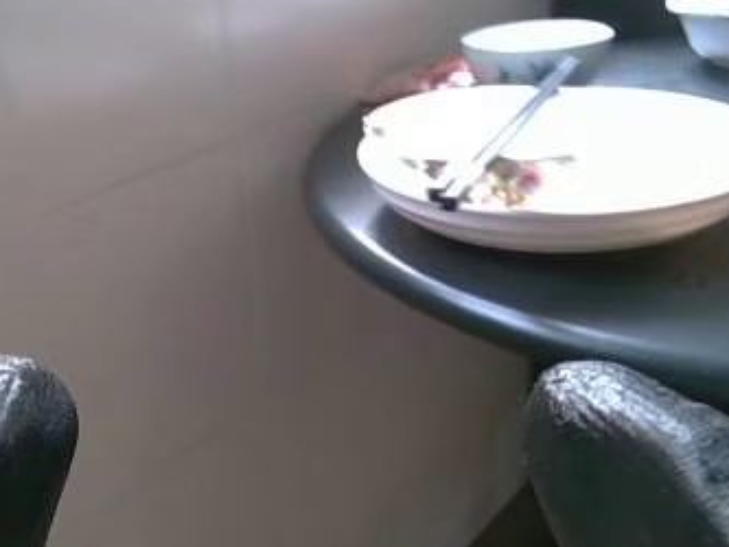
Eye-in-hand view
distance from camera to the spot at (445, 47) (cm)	84.7
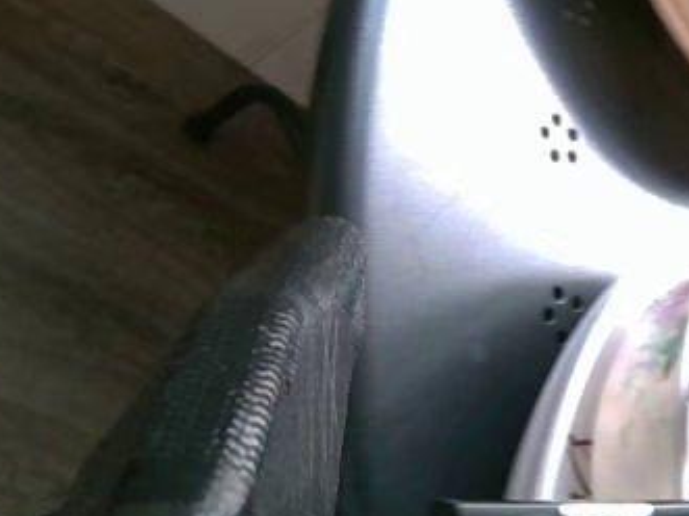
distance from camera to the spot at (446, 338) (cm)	19.0
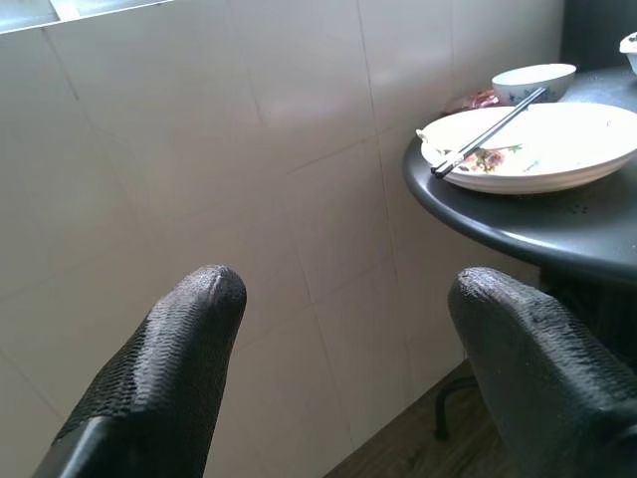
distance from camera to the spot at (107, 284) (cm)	46.1
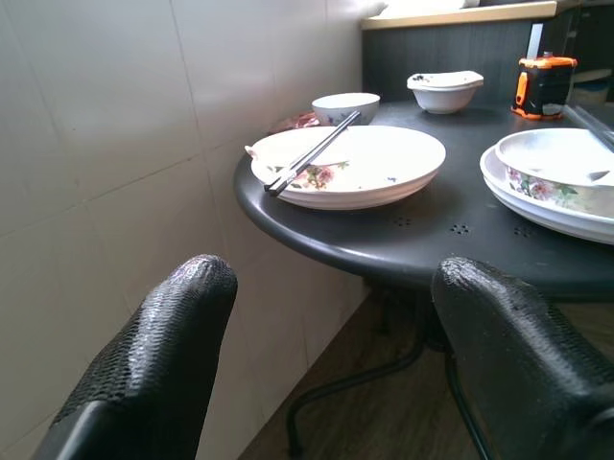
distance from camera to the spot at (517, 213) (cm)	35.3
